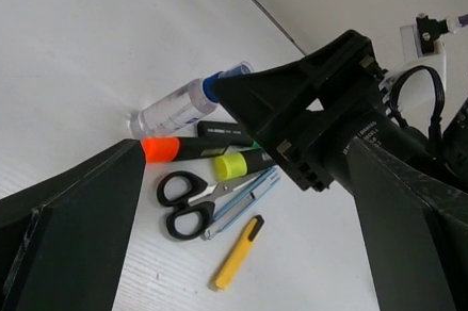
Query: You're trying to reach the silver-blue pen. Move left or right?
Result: left
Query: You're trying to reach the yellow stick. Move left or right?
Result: left
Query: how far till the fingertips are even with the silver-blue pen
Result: approx. 12.1 centimetres
